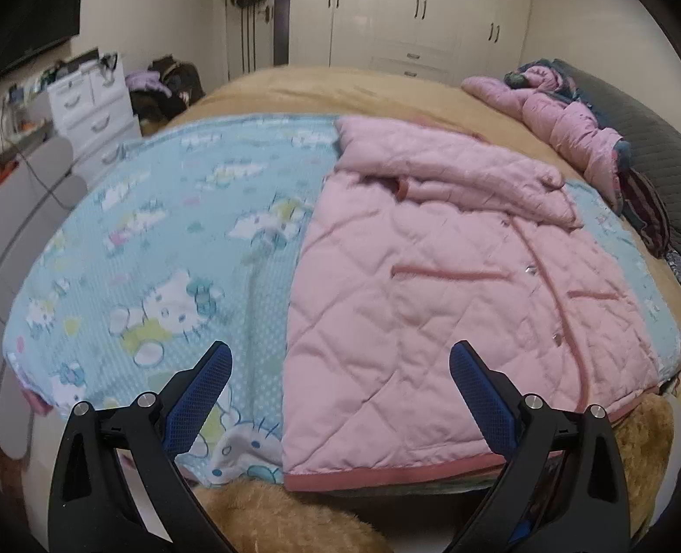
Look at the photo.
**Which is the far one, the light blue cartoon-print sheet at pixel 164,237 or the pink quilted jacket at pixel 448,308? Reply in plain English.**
Of the light blue cartoon-print sheet at pixel 164,237 and the pink quilted jacket at pixel 448,308, the one farther from the camera is the light blue cartoon-print sheet.

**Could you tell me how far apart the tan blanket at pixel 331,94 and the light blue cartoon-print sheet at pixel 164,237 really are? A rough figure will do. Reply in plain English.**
Measured in 3D, the distance from the tan blanket at pixel 331,94 to the light blue cartoon-print sheet at pixel 164,237 is 759 millimeters.

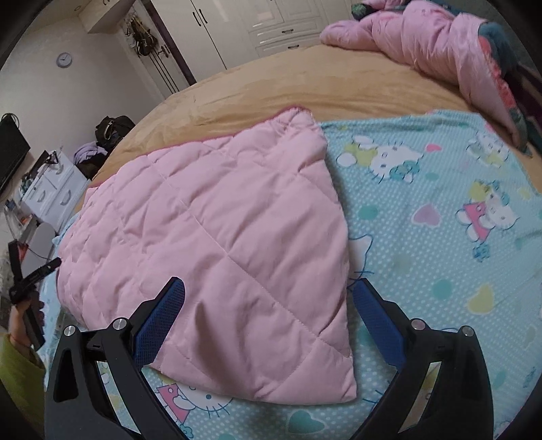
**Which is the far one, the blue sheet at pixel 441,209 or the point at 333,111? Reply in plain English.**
Of the blue sheet at pixel 441,209 and the point at 333,111, the one farther from the camera is the point at 333,111.

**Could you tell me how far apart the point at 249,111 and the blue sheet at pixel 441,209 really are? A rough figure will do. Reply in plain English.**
Measured in 3D, the distance from the point at 249,111 to the blue sheet at pixel 441,209 is 449 millimeters.

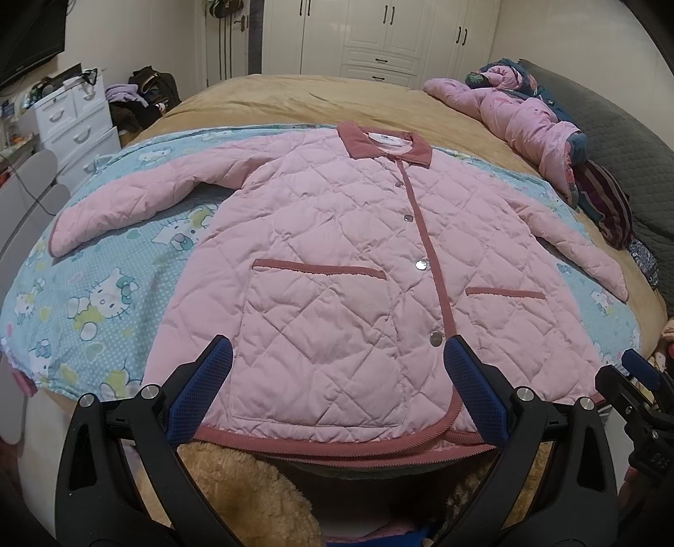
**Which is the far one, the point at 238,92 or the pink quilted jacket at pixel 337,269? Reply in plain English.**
Of the point at 238,92 and the pink quilted jacket at pixel 337,269, the one farther from the camera is the point at 238,92.

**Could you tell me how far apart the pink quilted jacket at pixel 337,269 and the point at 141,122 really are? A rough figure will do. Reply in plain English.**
Measured in 3D, the distance from the pink quilted jacket at pixel 337,269 to the point at 141,122 is 1718 millimeters.

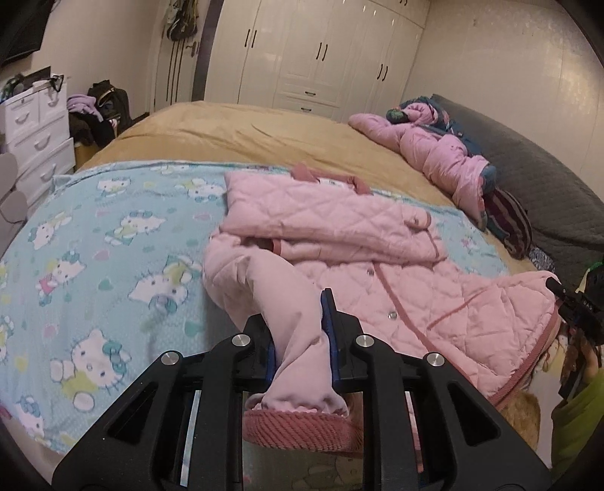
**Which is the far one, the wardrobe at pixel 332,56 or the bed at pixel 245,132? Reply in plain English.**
Of the wardrobe at pixel 332,56 and the bed at pixel 245,132, the one farther from the camera is the wardrobe.

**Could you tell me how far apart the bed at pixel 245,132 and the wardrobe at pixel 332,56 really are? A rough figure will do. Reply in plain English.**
Measured in 3D, the distance from the bed at pixel 245,132 to the wardrobe at pixel 332,56 is 2000 millimeters.

